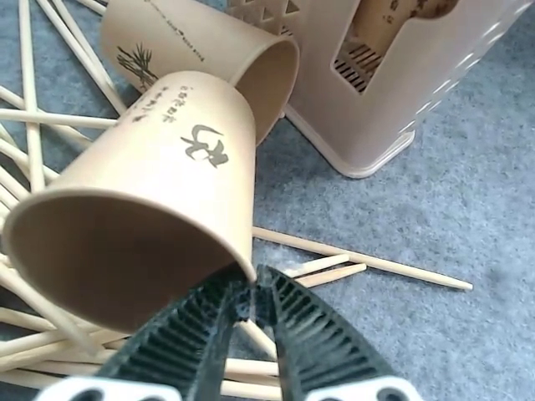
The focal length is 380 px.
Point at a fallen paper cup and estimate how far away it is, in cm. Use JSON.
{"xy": [201, 50], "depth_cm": 17.0}
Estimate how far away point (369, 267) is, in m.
0.213
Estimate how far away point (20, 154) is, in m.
0.191
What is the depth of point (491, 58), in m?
0.315
